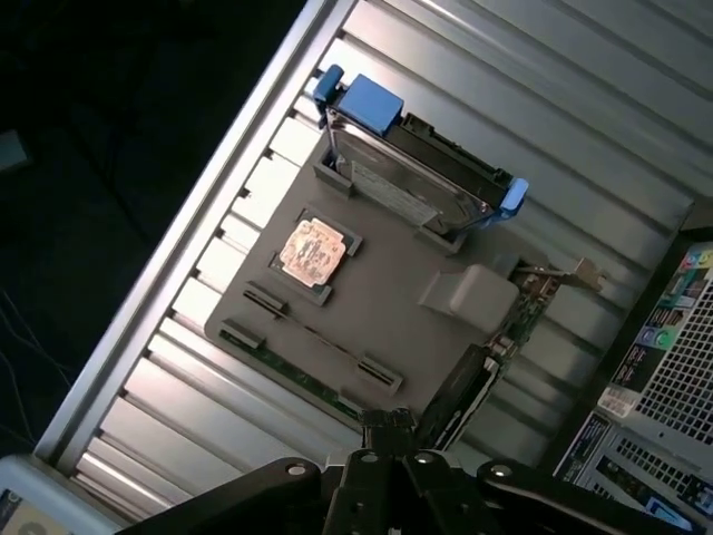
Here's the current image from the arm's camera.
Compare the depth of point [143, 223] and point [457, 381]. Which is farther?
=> point [143, 223]
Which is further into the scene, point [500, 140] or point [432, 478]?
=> point [500, 140]
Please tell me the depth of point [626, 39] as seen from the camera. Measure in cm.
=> about 37.2 centimeters
